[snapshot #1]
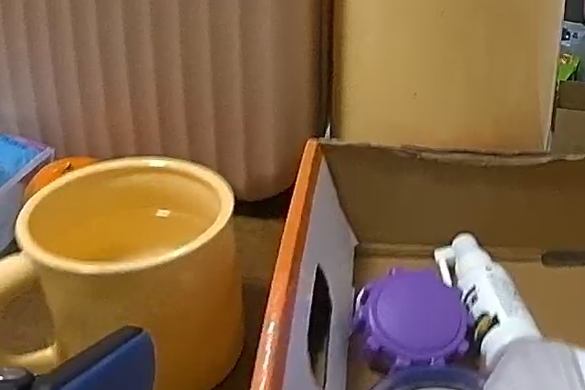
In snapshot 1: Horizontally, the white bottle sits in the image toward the right.
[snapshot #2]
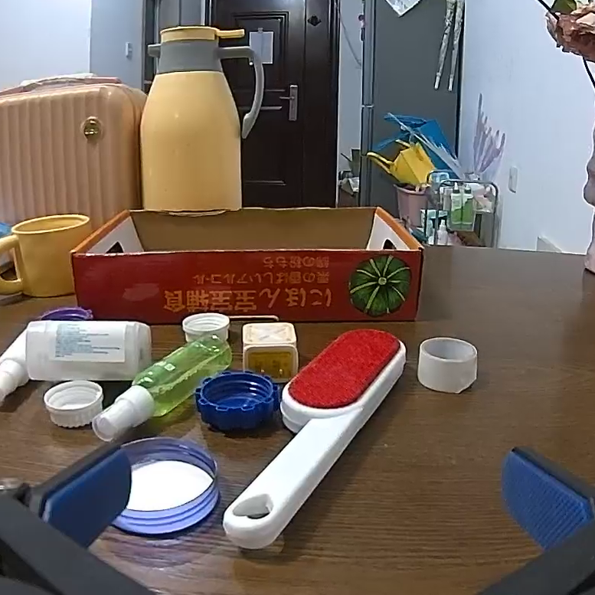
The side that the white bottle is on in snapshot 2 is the left.
